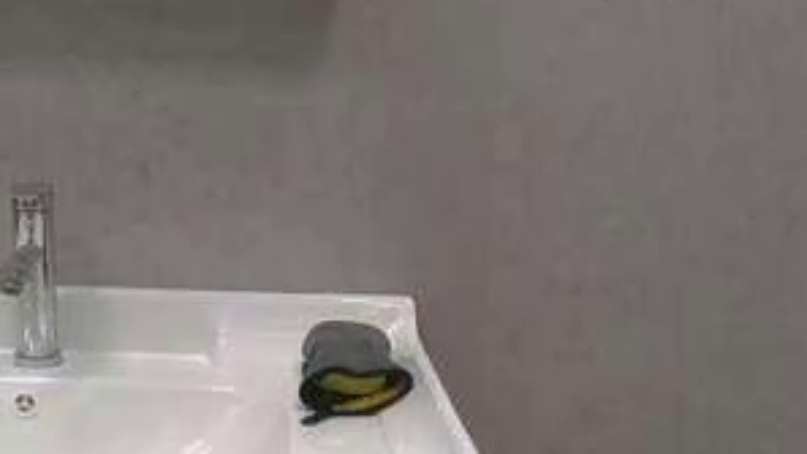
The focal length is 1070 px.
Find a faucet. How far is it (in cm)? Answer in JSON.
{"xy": [25, 278], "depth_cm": 98.2}
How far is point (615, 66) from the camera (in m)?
1.132
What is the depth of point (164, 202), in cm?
114.3
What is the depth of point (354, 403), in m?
0.978
